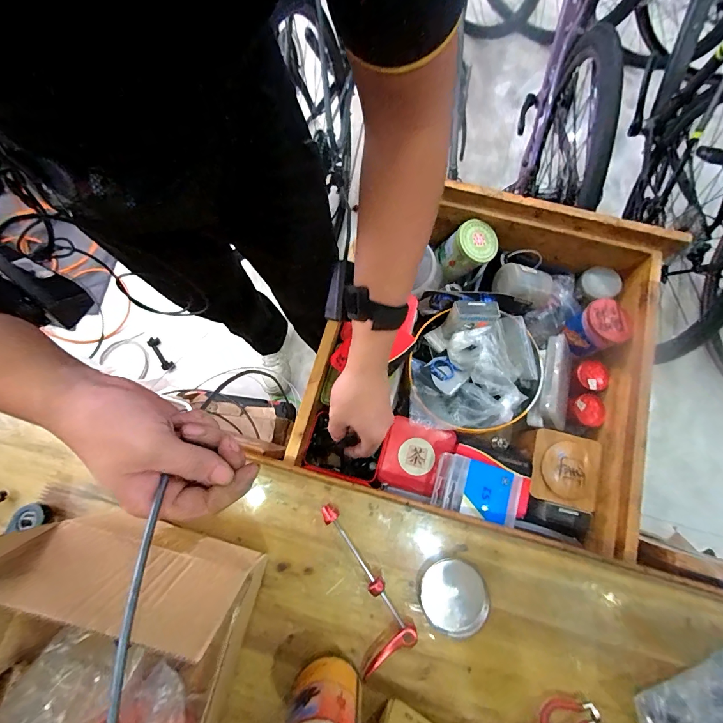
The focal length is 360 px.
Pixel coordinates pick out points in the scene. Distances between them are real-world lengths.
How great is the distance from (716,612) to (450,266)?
1.669 ft

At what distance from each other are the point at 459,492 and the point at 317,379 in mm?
227

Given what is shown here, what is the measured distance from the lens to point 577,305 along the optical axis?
55.7 centimetres

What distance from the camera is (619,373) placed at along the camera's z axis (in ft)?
1.695

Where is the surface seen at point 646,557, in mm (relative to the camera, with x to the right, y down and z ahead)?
(343, 236, 431)

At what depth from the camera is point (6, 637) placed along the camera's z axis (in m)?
0.277

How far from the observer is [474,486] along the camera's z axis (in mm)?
441

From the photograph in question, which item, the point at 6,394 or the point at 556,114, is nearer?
the point at 6,394

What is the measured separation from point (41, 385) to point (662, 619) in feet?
1.931

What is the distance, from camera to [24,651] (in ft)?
0.987

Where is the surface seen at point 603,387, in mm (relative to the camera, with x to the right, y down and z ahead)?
(365, 39, 538)

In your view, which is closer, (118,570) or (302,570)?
(118,570)

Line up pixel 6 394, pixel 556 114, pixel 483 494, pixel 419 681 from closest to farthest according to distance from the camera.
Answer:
pixel 6 394 < pixel 419 681 < pixel 483 494 < pixel 556 114

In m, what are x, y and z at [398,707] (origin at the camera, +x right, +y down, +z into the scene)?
(0.035, 0.321, 0.331)

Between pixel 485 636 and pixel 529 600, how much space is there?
0.195ft

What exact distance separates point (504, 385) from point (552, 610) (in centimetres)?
25.1

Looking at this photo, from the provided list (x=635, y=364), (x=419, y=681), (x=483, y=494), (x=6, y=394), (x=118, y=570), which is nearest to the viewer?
(x=6, y=394)

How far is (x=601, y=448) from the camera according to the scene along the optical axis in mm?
512

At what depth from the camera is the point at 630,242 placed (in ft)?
1.666

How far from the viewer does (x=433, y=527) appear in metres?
0.391

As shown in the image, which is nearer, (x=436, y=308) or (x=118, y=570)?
(x=118, y=570)

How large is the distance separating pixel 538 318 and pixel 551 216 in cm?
14.8

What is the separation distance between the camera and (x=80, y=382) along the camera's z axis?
0.239m
